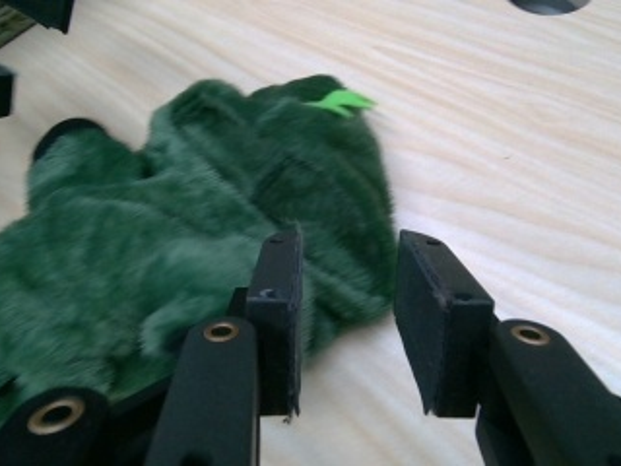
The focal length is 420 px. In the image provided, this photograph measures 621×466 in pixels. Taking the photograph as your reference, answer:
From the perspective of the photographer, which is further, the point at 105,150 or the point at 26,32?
the point at 26,32

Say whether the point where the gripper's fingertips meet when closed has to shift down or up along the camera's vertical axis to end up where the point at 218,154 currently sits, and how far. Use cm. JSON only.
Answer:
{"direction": "up", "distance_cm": 4.1}

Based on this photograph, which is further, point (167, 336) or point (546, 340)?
point (167, 336)

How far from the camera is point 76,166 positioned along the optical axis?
184 millimetres

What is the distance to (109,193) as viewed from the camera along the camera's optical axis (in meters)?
0.168

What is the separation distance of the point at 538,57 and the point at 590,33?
3.4cm

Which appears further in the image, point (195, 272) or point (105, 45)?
point (105, 45)

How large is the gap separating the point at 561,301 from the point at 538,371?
0.410 feet

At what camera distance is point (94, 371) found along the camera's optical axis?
140 millimetres

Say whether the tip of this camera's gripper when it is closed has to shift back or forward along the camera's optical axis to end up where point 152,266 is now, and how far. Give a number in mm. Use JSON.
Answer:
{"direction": "forward", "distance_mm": 26}

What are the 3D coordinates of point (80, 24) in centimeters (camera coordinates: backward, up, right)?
(-30.5, 15.3, -16.8)

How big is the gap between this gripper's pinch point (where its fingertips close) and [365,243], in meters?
0.055

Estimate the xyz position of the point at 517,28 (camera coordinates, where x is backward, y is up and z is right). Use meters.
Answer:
(-0.241, 0.118, 0.119)

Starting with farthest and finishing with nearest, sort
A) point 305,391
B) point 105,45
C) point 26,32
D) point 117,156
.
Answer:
point 26,32
point 105,45
point 117,156
point 305,391

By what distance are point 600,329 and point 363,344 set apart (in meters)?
0.089

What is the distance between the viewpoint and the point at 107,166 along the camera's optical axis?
0.597ft

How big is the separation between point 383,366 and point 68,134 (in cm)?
17.0

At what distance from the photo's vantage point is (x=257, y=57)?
0.260 metres

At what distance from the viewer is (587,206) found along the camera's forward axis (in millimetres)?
182

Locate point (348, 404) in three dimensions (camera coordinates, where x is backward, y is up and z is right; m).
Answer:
(-0.158, -0.064, 0.014)

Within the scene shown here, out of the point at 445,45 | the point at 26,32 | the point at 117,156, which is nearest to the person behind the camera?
the point at 117,156

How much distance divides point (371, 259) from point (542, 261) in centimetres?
7.2

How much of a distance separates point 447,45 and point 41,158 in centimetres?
22.1

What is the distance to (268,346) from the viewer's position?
0.071 m

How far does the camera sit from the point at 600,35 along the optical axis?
23.0cm

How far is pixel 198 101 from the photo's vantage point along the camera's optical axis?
205 millimetres

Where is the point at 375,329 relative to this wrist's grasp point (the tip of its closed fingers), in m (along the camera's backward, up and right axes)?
(-0.057, -0.032, 0.018)
